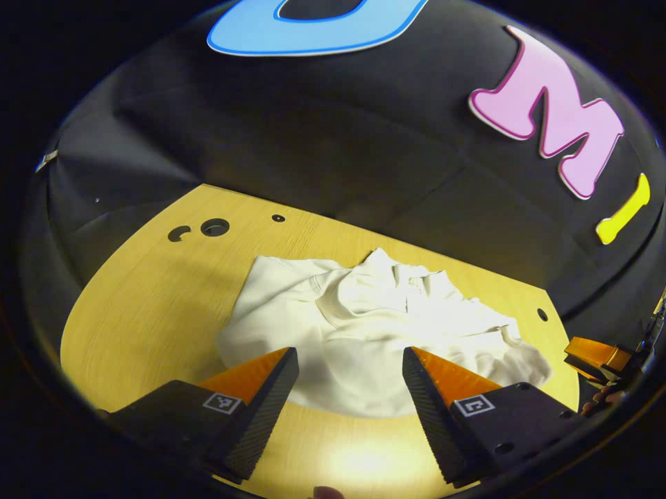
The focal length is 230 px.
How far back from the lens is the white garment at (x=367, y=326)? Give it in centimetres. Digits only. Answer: 28.7
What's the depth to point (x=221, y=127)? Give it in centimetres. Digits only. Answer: 30.2
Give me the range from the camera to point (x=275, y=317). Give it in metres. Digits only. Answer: 0.246
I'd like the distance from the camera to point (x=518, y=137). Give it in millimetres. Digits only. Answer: 190
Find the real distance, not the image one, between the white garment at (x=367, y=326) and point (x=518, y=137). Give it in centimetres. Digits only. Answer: 38.2
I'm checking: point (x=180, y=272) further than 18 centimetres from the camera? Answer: Yes
